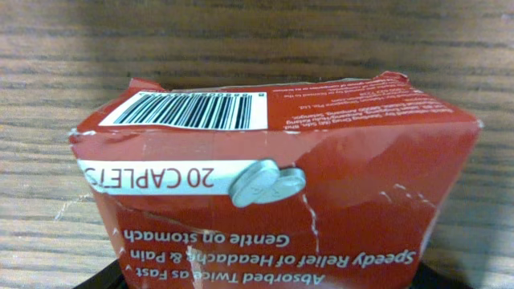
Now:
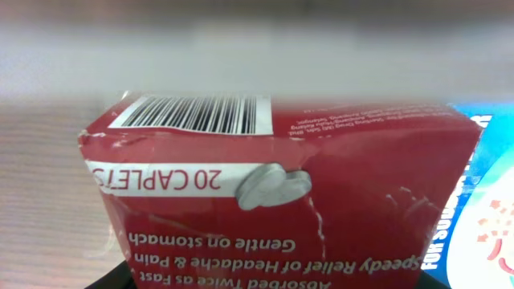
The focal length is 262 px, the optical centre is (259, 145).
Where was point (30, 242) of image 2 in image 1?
out of view
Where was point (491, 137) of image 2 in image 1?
out of view
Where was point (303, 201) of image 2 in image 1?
moved
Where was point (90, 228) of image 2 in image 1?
out of view
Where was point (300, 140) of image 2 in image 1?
moved
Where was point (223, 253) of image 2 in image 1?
moved
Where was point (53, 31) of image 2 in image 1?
out of view
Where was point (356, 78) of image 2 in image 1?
out of view
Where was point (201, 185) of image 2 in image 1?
moved
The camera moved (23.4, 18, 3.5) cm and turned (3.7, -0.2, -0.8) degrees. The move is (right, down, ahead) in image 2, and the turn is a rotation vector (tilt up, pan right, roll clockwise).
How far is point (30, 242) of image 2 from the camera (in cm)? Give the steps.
Match in image 1: out of view, so can't triangulate
Depth ≈ 13.9 cm
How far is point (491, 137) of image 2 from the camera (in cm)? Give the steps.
Match in image 1: out of view, so can't triangulate
Depth ≈ 7.7 cm
